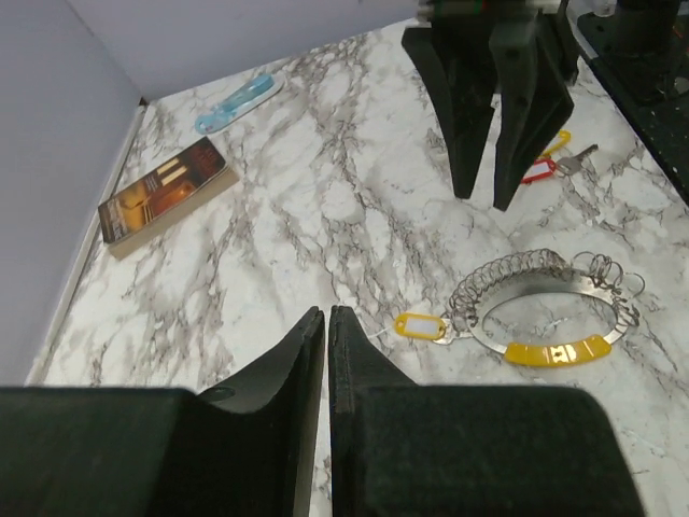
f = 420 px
sideways offset of the yellow tag at (410, 325) from fingertips	Right 6.6 centimetres
sideways move to the yellow segment at (577, 352)	Right 19.3 centimetres
the yellow segment at (577, 352) range from camera	33.9 centimetres
axial distance tip to the yellow tag at (410, 325)	12.7 centimetres
